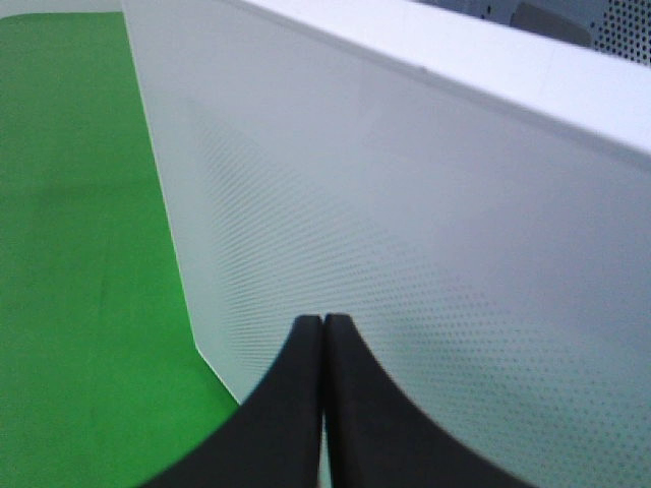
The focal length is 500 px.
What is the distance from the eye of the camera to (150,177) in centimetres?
52.1

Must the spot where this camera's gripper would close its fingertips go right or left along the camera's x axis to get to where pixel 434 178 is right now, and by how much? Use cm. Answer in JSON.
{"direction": "right", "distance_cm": 2.5}

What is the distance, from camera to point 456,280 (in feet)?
0.40

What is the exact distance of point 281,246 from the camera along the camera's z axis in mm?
183

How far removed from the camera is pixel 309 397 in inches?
3.25

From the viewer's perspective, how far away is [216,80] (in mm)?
169

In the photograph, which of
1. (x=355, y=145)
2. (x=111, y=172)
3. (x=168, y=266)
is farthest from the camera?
(x=111, y=172)

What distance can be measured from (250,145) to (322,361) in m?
0.09

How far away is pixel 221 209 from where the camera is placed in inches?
8.30

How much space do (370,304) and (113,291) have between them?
30.3cm

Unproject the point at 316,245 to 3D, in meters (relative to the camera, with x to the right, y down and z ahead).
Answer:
(-0.002, 0.008, 0.164)

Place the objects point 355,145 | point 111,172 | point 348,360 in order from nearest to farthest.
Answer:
point 348,360
point 355,145
point 111,172

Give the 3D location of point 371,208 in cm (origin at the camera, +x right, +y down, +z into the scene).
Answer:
(1.3, -0.3, 13.4)

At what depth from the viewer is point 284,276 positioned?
19.2 centimetres

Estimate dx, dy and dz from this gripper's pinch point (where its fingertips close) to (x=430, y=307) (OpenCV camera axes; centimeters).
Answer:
(2.8, -0.9, 1.1)

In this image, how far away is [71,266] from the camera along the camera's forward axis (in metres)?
0.42

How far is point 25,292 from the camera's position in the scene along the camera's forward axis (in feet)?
1.31

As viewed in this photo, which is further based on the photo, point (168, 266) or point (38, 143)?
point (38, 143)

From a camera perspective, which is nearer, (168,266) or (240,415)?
(240,415)

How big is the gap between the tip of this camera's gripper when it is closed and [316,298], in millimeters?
57

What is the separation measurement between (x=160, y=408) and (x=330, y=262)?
8.29 inches

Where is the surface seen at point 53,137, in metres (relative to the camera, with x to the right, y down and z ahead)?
(-0.319, -0.099, 0.599)

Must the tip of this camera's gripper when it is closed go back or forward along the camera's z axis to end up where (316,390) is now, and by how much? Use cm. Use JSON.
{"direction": "back", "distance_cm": 3.3}

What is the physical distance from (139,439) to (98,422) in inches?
1.22

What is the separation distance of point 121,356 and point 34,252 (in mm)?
158

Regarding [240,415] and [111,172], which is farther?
[111,172]
